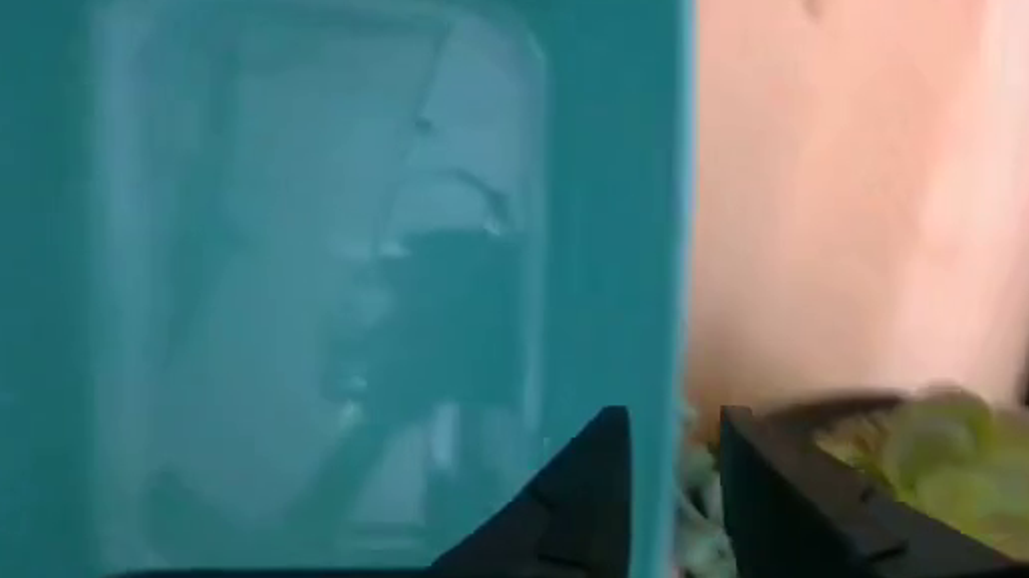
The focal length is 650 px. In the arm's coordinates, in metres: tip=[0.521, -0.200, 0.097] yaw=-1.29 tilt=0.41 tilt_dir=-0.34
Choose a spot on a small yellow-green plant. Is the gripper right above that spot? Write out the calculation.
Small yellow-green plant: pixel (947, 456)
Going straight down, the gripper lands at: (654, 422)
Offset right in the picture ≈ 0.073 m
Offset up in the picture ≈ -0.012 m
Picture right, in the arm's axes = (cos(yaw), sin(yaw)) = (cos(-1.29), sin(-1.29)) = (0.277, -0.961)
Picture up, in the arm's axes = (-sin(yaw), cos(yaw)) = (0.961, 0.277)
Move = offset right * picture right + offset up * picture up = 0.073 * (0.277, -0.961) + (-0.012) * (0.961, 0.277) = (0.009, -0.073) m
New position = tip + move = (0.521, -0.200) + (0.009, -0.073) = (0.530, -0.273) m
Length of the move = sqrt(0.009^2 + (-0.073)^2) = 0.074 m
Lined up (within 0.02 m)? 0.074 >= 0.02, so no
